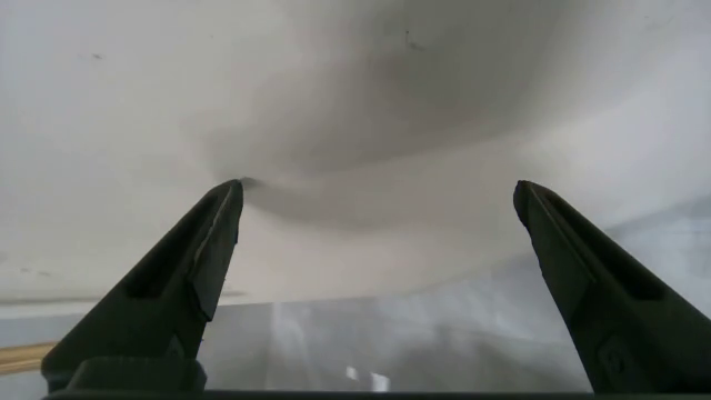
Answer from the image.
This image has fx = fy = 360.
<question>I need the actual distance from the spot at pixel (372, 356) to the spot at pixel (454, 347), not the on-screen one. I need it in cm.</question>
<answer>The spot at pixel (372, 356) and the spot at pixel (454, 347) are 18.4 centimeters apart.</answer>
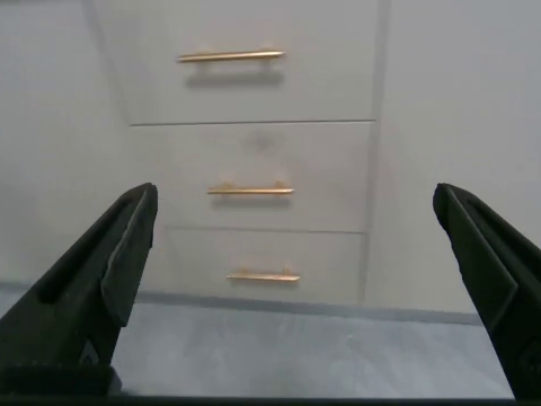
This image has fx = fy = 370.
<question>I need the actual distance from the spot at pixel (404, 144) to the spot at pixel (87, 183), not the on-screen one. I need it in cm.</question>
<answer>The spot at pixel (404, 144) and the spot at pixel (87, 183) are 59.6 centimeters apart.</answer>
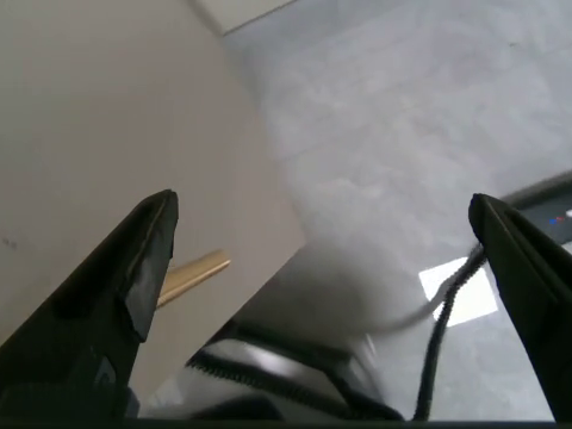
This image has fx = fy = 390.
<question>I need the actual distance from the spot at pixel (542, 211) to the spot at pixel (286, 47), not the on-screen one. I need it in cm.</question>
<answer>The spot at pixel (542, 211) and the spot at pixel (286, 47) are 55.6 centimeters apart.</answer>
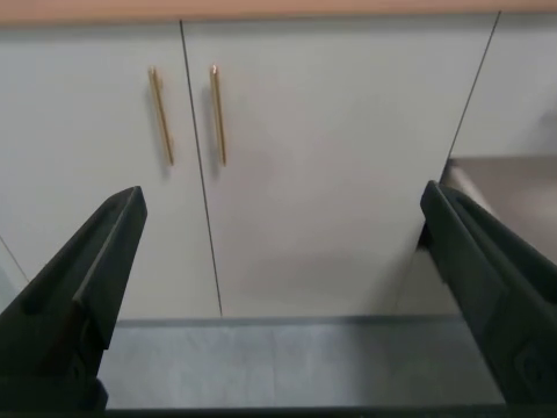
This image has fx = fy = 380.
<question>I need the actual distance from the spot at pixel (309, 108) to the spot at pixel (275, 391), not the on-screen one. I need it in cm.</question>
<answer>The spot at pixel (309, 108) and the spot at pixel (275, 391) are 62.7 centimeters apart.</answer>
